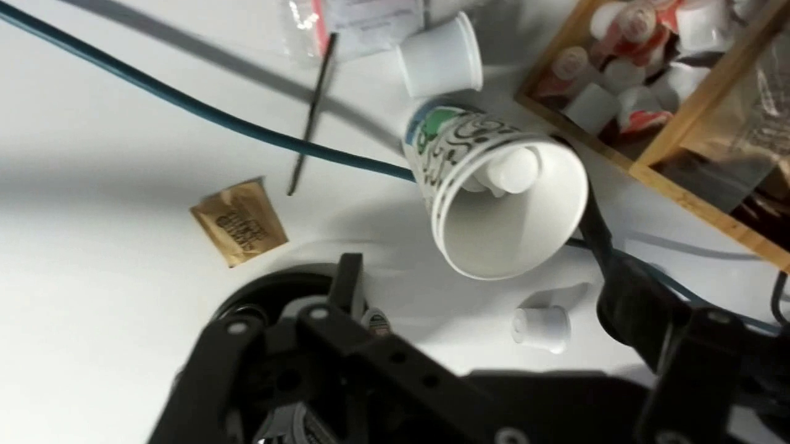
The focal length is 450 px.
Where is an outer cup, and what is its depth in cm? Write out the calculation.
Location: (541, 324)
Endpoints: (535, 347), (547, 307)
Apparent span = sqrt((547 - 535)**2 + (347 - 307)**2) = 42 px
Real span ~ 4.3 cm
Distance from the camera = focal length * real span / apparent span = 450 * 4.3 / 42 = 46.1 cm
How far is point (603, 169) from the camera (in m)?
0.41
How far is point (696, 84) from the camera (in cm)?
30.8
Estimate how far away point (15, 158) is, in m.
0.27
